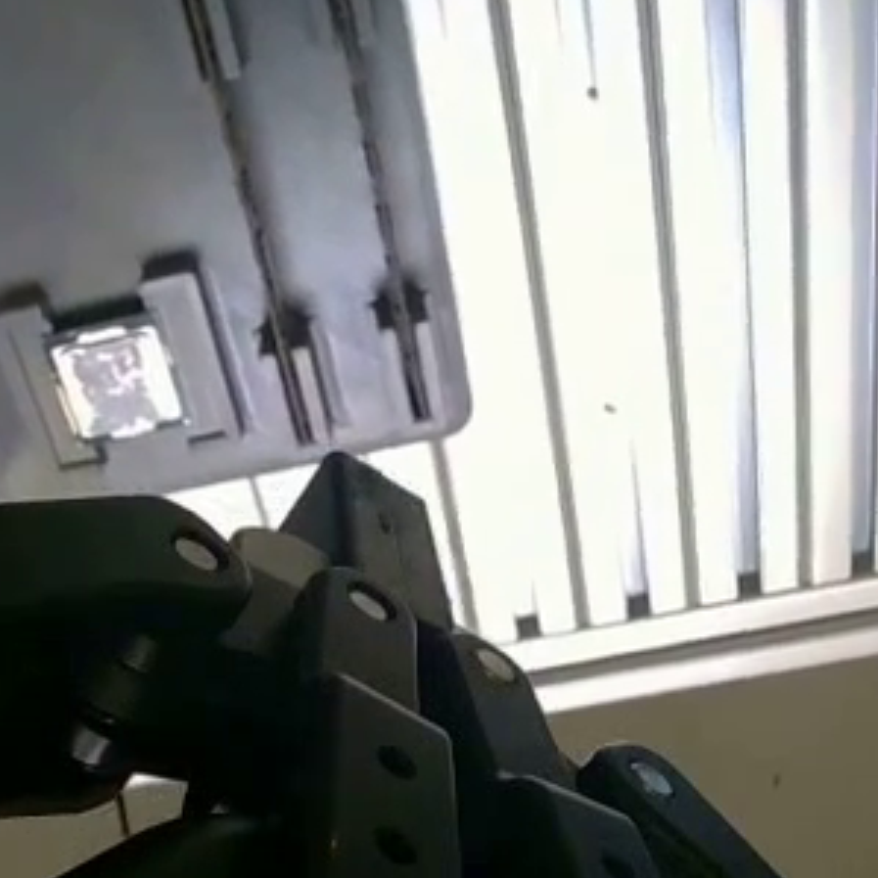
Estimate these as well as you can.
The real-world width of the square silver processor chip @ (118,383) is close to 3 cm.
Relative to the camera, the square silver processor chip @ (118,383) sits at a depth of 35 cm.
